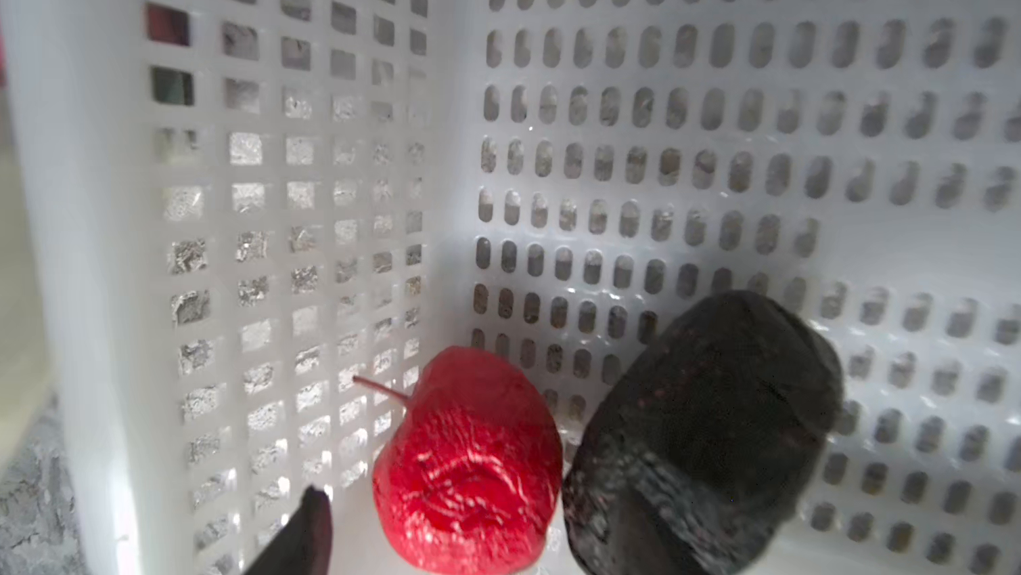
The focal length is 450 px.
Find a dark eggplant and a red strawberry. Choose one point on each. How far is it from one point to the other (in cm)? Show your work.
Dark eggplant: at (719, 418), depth: about 10.5 cm
Red strawberry: at (466, 424), depth: about 12.1 cm
Offset in the image plane: about 5.9 cm
Depth offset = 12.1 - 10.5 = 1.6 cm
Total distance = sqrt(offset in the image plane^2 + depth offset^2) = sqrt(5.9^2 + 1.6^2) = 6.1 cm
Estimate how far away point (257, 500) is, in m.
0.12
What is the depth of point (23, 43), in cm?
7.5
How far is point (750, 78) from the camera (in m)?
0.12
